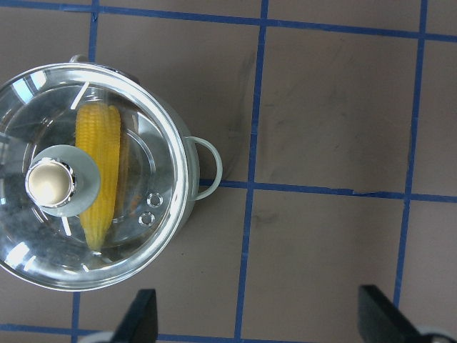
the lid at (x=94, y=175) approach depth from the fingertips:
16.2 cm
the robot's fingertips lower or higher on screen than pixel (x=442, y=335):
higher
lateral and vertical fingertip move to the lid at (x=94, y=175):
14.3 cm left / 4.0 cm up
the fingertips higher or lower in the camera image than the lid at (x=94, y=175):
lower
